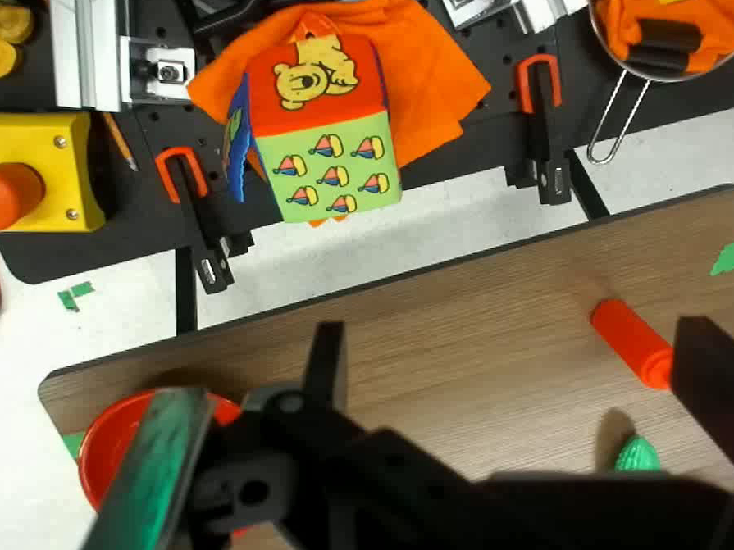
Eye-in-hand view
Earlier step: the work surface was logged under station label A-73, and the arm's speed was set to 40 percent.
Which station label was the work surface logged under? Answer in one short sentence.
The work surface was logged under station label A-73.
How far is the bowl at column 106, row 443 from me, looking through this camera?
50.8 cm.
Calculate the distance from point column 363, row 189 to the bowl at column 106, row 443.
31.6 cm.
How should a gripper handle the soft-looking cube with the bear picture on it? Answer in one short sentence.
Grip it gently on two opposite sides so that it isn't crushed.
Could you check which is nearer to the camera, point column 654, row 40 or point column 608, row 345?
Point column 654, row 40.
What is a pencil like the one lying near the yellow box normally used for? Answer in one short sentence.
It is normally used for writing or drawing.
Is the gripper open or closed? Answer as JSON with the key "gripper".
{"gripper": "open"}
